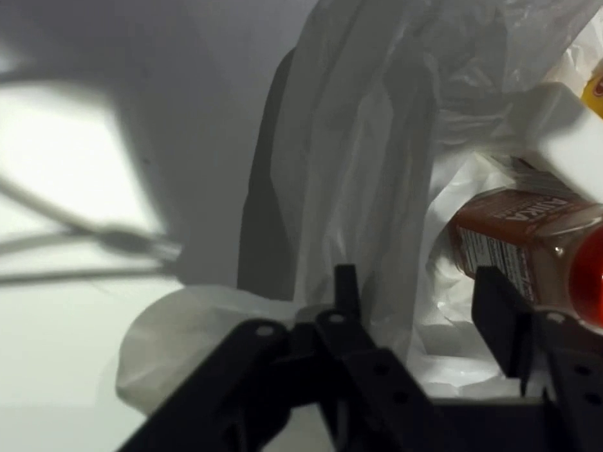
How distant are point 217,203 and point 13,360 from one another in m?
0.12

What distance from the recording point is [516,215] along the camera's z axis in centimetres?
22.3

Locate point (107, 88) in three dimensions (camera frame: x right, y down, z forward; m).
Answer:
(-0.086, -0.061, 0.216)

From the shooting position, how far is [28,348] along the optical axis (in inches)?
9.15

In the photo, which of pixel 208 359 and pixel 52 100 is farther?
pixel 52 100

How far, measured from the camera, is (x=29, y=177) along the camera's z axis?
21.6cm

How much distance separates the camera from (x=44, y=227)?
222 millimetres

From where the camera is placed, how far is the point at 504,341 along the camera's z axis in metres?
0.14

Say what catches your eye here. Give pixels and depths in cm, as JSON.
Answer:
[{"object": "bottle", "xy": [513, 240], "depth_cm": 21.5}, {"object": "box", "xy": [589, 146], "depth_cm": 21.4}]

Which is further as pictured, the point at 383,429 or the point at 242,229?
the point at 242,229

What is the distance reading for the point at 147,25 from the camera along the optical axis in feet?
0.70

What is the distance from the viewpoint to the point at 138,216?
23.1 cm

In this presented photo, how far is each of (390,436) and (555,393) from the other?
0.04m

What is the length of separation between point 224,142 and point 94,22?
0.240 ft

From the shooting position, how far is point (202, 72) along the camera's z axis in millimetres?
223

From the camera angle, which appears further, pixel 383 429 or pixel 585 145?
pixel 585 145

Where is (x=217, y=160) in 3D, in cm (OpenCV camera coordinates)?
(-4.1, -3.2, 23.4)

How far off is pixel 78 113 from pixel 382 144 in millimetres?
142
